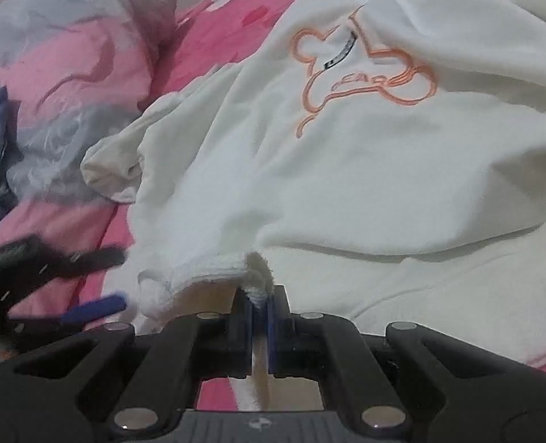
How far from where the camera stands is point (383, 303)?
0.726 ft

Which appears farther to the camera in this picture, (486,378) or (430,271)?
(430,271)

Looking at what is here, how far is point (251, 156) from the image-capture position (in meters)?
0.365

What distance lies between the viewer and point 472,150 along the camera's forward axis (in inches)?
9.07

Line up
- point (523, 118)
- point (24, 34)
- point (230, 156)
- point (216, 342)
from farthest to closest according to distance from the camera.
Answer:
point (24, 34)
point (230, 156)
point (523, 118)
point (216, 342)

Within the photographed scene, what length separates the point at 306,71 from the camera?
0.384 m

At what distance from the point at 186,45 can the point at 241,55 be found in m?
0.205

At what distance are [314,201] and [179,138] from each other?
0.204 meters

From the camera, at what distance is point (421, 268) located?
22.0cm

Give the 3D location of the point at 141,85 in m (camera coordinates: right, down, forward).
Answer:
(-0.186, -0.191, 0.557)

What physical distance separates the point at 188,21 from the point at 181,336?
2.633ft

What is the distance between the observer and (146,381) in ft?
0.221

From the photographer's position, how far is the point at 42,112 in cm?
47.1

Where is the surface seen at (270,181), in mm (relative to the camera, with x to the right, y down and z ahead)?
(-2, -31, 330)

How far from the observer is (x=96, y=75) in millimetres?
519

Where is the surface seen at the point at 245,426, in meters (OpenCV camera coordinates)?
(-0.004, 0.031, 0.058)

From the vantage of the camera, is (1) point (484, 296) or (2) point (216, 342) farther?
(1) point (484, 296)

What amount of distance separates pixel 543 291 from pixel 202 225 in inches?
10.44

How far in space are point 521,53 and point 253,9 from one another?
0.477 metres

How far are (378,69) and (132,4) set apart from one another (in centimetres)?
46.1

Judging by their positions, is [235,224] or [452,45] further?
[235,224]

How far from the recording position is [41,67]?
51.0cm

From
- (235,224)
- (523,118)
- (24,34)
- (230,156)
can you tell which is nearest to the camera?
(523,118)
